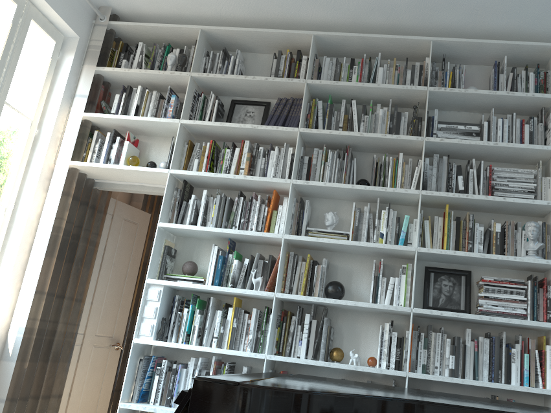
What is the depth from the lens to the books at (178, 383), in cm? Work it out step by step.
Edges: (183, 363), (175, 406)
True size parallel to the image plane ~ 27.5 cm
Size in the image = sqrt((183 - 175)**2 + (406 - 363)**2) = 44 px
Focal length ~ 570 px
Distance from the camera = focal length * true size / size in the image = 570 * 27.5 / 44 = 356.2 cm
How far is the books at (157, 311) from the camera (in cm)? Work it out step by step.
Edges: (160, 284), (150, 339)
True size parallel to the image plane ~ 36.9 cm
Size in the image = sqrt((160 - 150)**2 + (339 - 284)**2) = 56 px
Distance from the camera = focal length * true size / size in the image = 570 * 36.9 / 56 = 375.6 cm
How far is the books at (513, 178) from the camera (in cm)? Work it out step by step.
Edges: (492, 177), (535, 179)
True size parallel to the image plane ~ 28.3 cm
Size in the image = sqrt((535 - 492)**2 + (179 - 177)**2) = 43 px
Distance from the camera = focal length * true size / size in the image = 570 * 28.3 / 43 = 375.1 cm
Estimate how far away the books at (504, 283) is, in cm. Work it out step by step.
Edges: (476, 282), (527, 285)
True size parallel to the image plane ~ 31.9 cm
Size in the image = sqrt((527 - 476)**2 + (285 - 282)**2) = 51 px
Distance from the camera = focal length * true size / size in the image = 570 * 31.9 / 51 = 356.5 cm
